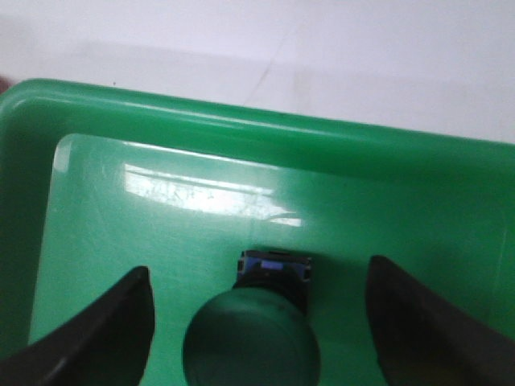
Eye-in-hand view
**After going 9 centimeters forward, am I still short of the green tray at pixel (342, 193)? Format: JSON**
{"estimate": false}

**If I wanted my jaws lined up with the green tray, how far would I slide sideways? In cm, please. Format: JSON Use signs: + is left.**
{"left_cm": -4}

